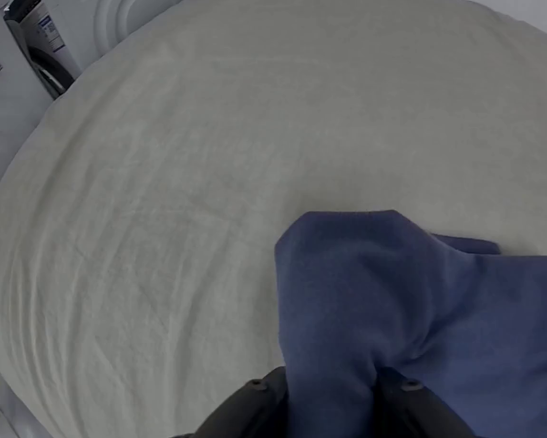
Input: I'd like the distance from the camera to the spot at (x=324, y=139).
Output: It's 229 millimeters away.
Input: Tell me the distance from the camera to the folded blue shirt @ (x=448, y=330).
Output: It's roughly 127 millimeters from the lens.
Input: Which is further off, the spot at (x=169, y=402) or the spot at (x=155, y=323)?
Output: My answer is the spot at (x=155, y=323).
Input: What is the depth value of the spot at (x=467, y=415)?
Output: I'd say 108 millimeters.
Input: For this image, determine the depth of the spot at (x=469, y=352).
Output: 120 millimeters from the camera.
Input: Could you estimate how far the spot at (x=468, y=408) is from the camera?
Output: 110 millimeters, roughly.
